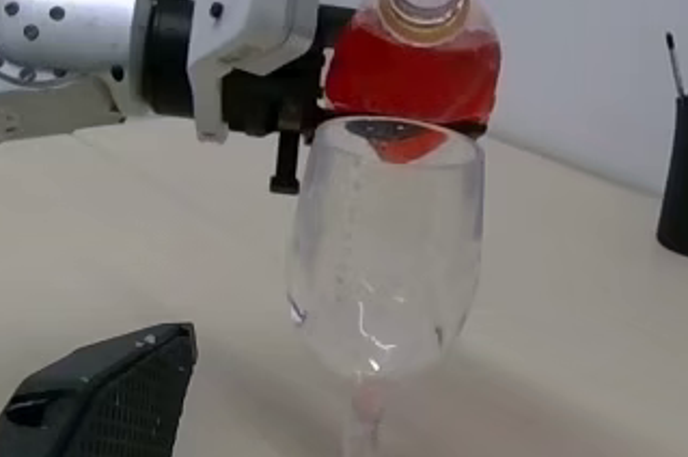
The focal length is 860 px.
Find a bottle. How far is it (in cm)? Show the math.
Pixel: (415, 57)
Edges: (351, 23), (498, 42)
Span in the image = sqrt((498 - 351)^2 + (42 - 23)^2) = 148 px
Physical span ≈ 5.6 cm
Distance from the camera = focal length * physical span / span in the image = 860 * 5.6 / 148 = 32.5 cm
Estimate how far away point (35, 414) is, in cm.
7.4
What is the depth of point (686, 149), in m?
0.655
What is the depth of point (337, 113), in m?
0.333
